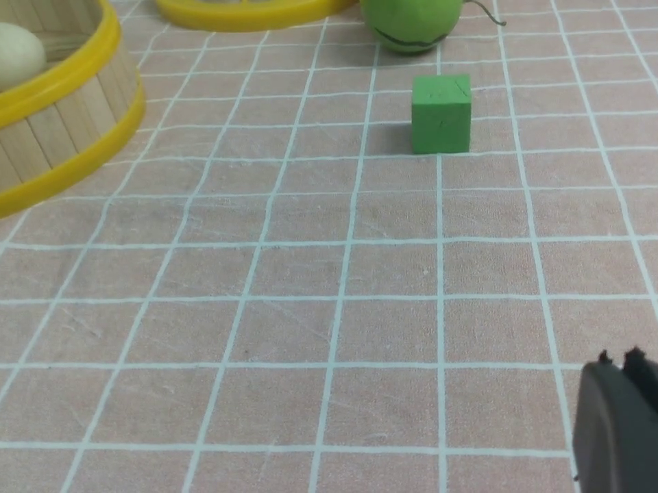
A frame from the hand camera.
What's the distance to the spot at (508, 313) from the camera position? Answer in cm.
28.3 centimeters
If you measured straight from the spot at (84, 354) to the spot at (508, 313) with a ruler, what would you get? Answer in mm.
200 millimeters
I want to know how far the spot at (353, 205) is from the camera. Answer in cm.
35.5 centimeters
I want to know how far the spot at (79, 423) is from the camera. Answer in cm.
27.3 centimeters
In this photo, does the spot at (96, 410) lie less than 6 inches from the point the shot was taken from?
No
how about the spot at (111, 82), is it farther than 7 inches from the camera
Yes
